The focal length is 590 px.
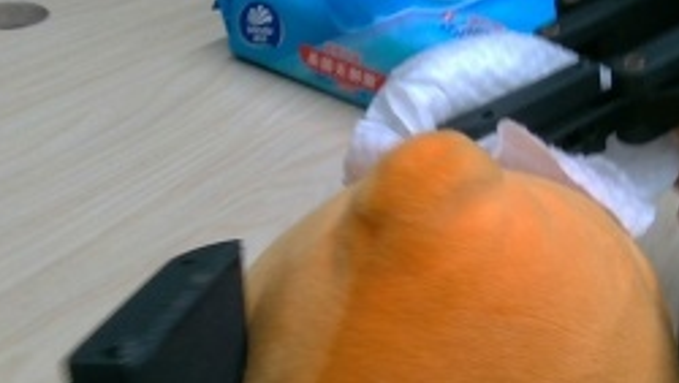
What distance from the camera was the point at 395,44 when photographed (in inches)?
13.09

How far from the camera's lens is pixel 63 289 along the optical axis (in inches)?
9.68

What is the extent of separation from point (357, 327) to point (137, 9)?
0.442 metres

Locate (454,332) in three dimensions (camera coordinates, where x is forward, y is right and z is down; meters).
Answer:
(0.077, 0.016, 0.019)

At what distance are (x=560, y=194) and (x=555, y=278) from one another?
0.017m

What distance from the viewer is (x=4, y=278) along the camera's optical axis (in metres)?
0.249

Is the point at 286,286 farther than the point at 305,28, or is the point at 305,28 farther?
the point at 305,28

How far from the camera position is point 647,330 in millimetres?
82

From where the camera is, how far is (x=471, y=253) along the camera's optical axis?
0.079 meters

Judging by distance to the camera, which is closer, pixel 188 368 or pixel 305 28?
pixel 188 368

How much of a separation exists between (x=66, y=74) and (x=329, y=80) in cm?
15.9

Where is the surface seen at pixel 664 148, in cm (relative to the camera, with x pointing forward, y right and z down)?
(14.6, 8.5, -1.2)

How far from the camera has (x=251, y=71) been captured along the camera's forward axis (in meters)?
0.400

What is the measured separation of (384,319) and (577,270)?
0.094 feet

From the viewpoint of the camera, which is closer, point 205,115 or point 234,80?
point 205,115

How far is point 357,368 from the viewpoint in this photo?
3.10 inches

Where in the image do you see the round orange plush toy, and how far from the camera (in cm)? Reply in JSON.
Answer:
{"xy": [449, 370], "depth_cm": 7.6}

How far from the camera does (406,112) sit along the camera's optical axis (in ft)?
0.438
